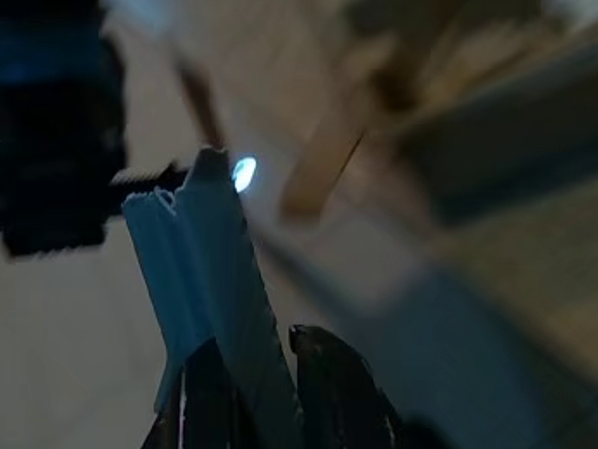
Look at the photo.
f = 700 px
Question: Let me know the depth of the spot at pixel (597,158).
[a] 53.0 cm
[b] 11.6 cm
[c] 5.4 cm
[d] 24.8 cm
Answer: d

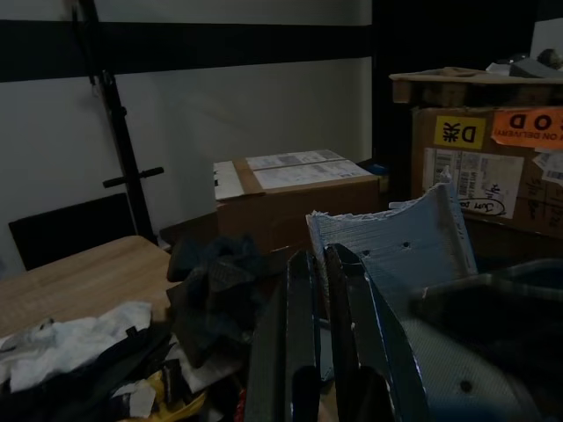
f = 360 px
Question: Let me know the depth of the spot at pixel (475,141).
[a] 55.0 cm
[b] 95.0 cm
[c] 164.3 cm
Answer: a

